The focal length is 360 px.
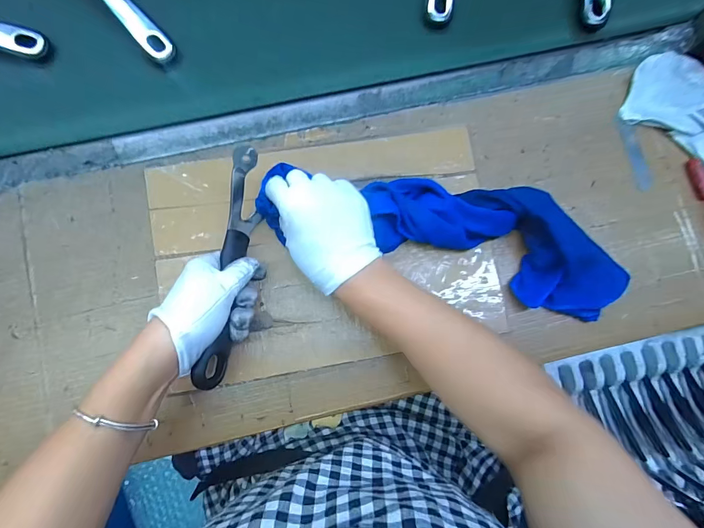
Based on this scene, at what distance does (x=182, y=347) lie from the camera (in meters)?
0.281

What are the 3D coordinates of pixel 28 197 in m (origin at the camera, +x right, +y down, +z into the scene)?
(-0.351, -0.071, 0.382)

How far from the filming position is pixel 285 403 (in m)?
0.366

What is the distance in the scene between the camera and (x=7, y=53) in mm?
396

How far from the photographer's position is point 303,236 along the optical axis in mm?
334

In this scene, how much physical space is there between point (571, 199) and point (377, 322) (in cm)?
28.2

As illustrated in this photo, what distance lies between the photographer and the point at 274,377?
0.370 m

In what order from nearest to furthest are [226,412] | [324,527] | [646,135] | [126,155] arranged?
1. [324,527]
2. [226,412]
3. [126,155]
4. [646,135]

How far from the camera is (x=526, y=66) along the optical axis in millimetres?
465

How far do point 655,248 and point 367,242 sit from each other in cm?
33.6

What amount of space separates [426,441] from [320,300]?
20.5cm

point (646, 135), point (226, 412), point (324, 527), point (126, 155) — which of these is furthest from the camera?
point (646, 135)

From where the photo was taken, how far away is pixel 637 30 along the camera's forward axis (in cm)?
48.4

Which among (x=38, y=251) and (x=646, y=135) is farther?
(x=646, y=135)

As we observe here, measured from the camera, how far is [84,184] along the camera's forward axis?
390mm

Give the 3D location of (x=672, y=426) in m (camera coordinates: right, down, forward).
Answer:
(0.490, 0.251, 0.564)

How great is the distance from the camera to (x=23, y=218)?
377 millimetres

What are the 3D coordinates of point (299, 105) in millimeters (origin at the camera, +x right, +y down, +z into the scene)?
(-62, -182, 428)

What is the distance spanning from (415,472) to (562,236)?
28.2 centimetres

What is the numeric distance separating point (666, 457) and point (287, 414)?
1.906ft

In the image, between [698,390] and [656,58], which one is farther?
[698,390]

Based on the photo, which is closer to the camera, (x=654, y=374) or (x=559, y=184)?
(x=559, y=184)

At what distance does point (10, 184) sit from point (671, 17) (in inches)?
31.49
